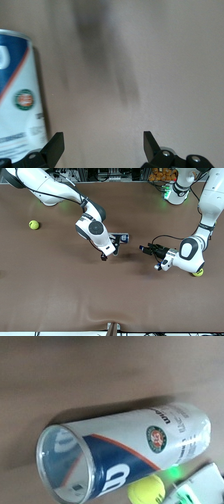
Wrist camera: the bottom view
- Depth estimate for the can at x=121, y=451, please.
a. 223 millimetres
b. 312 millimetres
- b. 312 millimetres
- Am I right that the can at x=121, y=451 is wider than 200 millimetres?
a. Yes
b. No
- b. No
